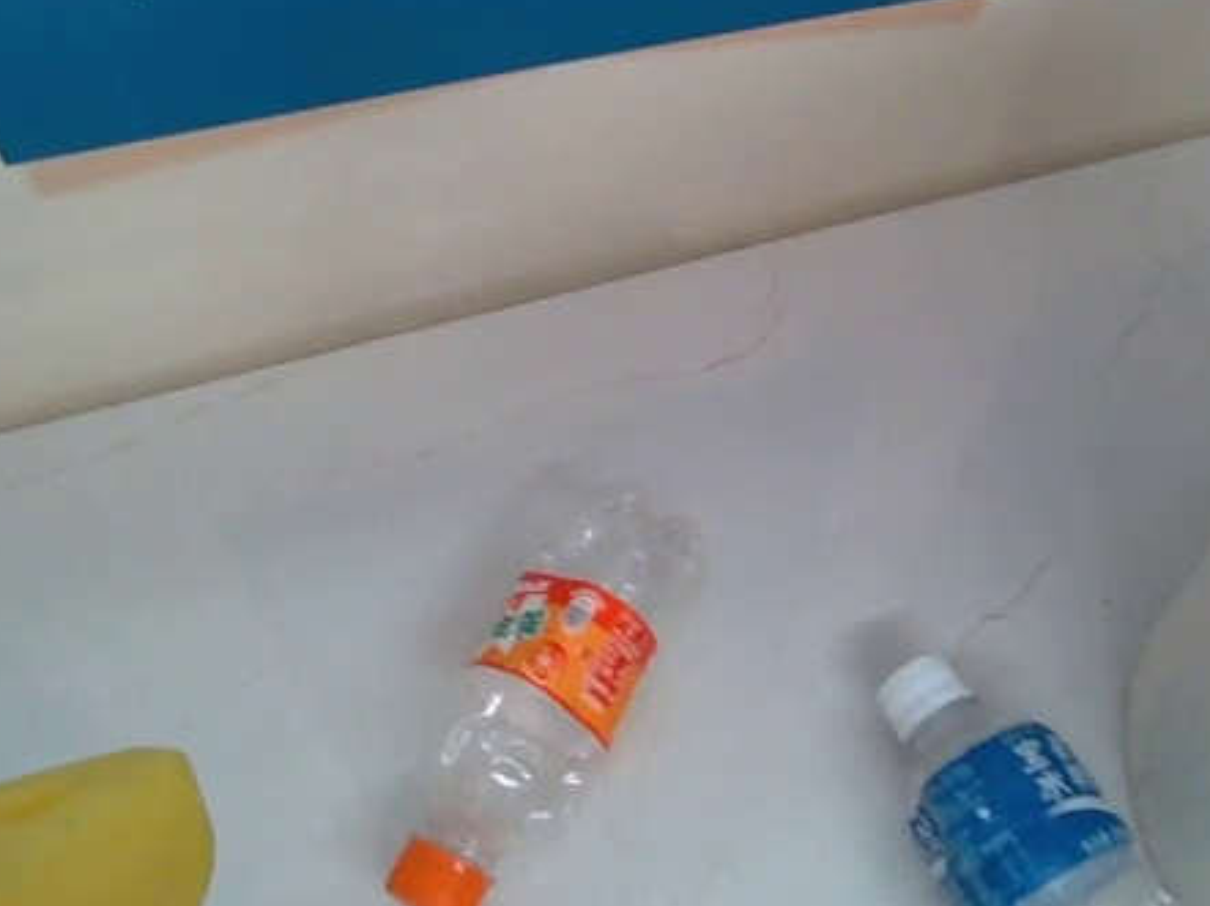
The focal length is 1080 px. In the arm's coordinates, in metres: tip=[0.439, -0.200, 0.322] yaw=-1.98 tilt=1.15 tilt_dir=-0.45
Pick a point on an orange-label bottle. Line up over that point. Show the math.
Orange-label bottle: at (554, 691)
Where the gripper would land: below the picture
Gap right in the picture ≈ -0.036 m
Gap up in the picture ≈ 0.119 m
Picture right, in the arm's axes = (cos(yaw), sin(yaw)) = (cos(-1.98), sin(-1.98)) = (-0.398, -0.917)
Picture up, in the arm's axes = (-sin(yaw), cos(yaw)) = (0.917, -0.398)
Move = gap right · picture right + gap up · picture up = -0.036 · (-0.398, -0.917) + 0.119 · (0.917, -0.398) = (0.123, -0.014) m
New position = tip + move = (0.439, -0.200) + (0.123, -0.014) = (0.562, -0.214) m
Length of the move = √(0.123² + (-0.014)²) = 0.124 m
Lined up to begin with (within 0.02 m)? 0.124 ≥ 0.02, so no
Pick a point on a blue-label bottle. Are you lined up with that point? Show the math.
Blue-label bottle: at (1025, 844)
Where the gripper would land: below the picture
Gap right in the picture ≈ 0.114 m
Gap up in the picture ≈ 0.074 m
Picture right, in the arm's axes = (cos(yaw), sin(yaw)) = (cos(-1.98), sin(-1.98)) = (-0.398, -0.917)
Picture up, in the arm's axes = (-sin(yaw), cos(yaw)) = (0.917, -0.398)
Move = gap right · picture right + gap up · picture up = 0.114 · (-0.398, -0.917) + 0.074 · (0.917, -0.398) = (0.022, -0.134) m
New position = tip + move = (0.439, -0.200) + (0.022, -0.134) = (0.461, -0.334) m
Length of the move = √(0.022² + (-0.134)²) = 0.136 m
Lined up (within 0.02 m)? 0.136 ≥ 0.02, so no
